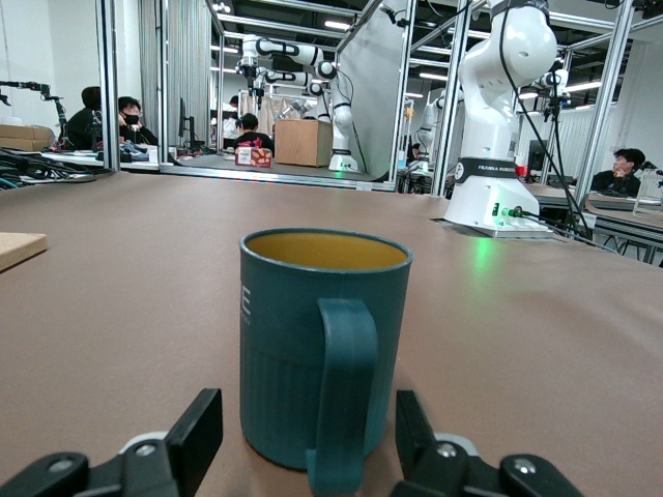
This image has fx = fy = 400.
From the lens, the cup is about 0.15 m away.
